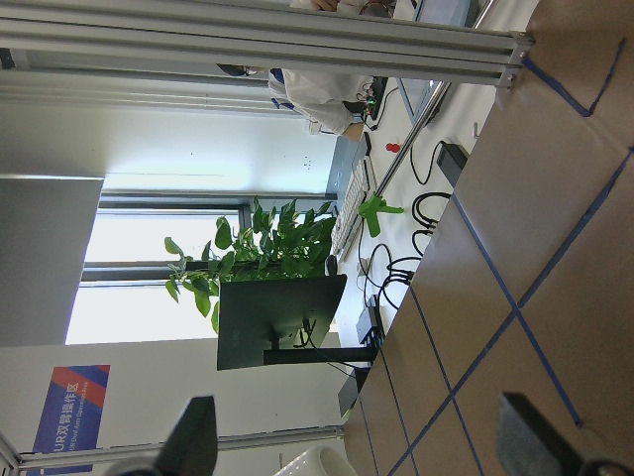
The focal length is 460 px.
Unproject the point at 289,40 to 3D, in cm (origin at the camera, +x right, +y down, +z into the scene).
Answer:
(-3.3, -22.2, 51.7)

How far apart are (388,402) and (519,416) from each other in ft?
3.246

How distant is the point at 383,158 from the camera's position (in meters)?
1.266

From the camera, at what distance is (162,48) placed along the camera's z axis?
501 mm

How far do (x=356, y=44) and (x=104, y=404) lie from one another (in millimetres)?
2591

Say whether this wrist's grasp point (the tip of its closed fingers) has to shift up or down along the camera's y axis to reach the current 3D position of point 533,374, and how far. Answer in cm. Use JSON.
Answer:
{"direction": "down", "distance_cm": 11.4}

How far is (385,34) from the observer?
531 mm

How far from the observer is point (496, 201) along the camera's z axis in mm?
653

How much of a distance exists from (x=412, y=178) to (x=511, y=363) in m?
0.578

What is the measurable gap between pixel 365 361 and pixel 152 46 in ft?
3.350

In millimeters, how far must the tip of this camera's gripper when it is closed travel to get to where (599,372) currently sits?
434

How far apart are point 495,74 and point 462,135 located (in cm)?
28.7

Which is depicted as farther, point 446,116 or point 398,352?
point 398,352

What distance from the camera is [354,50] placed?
536mm

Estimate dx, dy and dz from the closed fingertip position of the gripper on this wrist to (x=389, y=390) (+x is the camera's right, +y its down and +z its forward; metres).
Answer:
(0.149, 0.289, 0.889)

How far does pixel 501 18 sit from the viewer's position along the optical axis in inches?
29.83

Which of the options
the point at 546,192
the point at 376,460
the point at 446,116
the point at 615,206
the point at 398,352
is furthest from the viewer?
the point at 376,460

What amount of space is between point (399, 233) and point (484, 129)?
510 mm

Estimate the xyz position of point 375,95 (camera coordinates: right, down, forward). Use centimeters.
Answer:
(16.1, -40.2, 130.3)

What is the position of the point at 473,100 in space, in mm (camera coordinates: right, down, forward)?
(281, -251, 842)

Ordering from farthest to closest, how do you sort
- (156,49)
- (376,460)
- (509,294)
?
(376,460) > (509,294) > (156,49)

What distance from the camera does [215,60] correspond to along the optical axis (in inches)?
20.49

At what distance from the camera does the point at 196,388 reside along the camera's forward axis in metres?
2.656

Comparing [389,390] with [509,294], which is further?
[389,390]

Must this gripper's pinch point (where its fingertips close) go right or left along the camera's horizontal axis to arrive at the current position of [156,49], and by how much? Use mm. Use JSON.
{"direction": "left", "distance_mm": 189}

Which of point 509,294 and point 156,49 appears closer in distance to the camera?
point 156,49

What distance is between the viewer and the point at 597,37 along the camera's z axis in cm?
48.0
